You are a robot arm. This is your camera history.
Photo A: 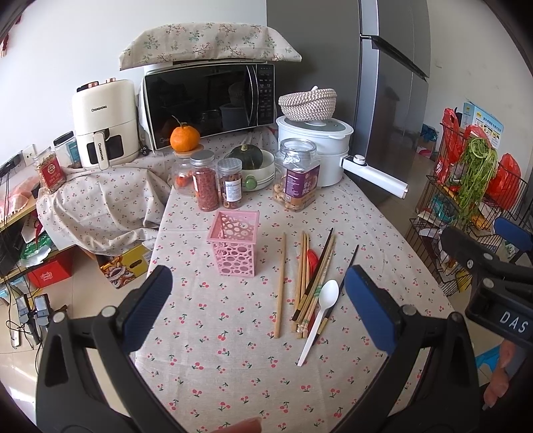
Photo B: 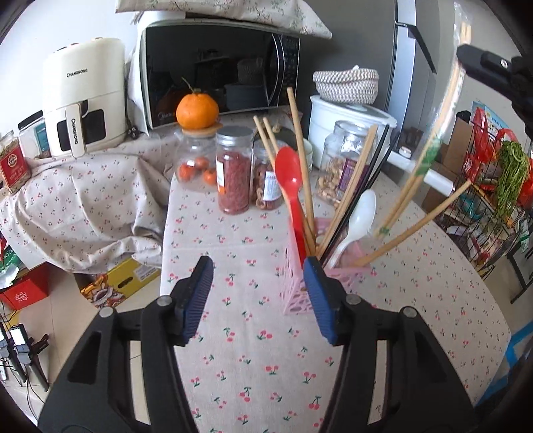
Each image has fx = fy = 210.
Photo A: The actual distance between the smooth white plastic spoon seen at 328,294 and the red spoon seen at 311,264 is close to three inches.
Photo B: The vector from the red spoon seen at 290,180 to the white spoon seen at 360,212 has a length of three inches.
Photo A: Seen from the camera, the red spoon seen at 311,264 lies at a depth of fifteen inches.
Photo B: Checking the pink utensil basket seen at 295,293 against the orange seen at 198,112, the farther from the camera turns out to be the orange.
